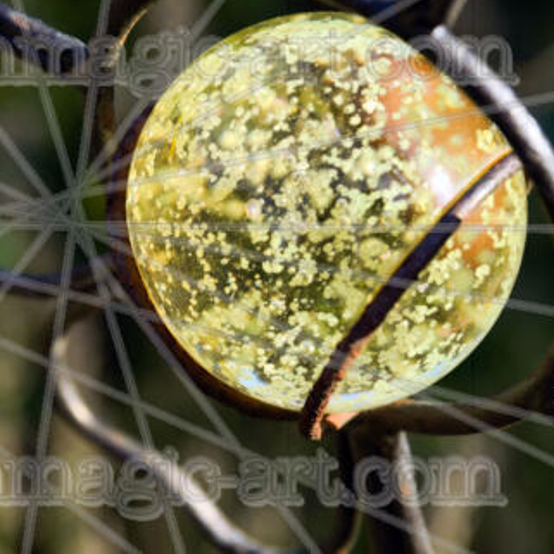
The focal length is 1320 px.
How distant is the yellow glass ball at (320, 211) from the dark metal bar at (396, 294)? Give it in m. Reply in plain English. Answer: roughly 0.013 m
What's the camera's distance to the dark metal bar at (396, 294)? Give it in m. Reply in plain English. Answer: Its depth is about 0.148 m.
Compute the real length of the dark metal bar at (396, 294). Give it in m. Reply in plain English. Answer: Roughly 0.038 m.
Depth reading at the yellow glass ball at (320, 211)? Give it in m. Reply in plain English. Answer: I'd estimate 0.150 m.
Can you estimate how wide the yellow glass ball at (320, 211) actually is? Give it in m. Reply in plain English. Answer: Close to 0.046 m.
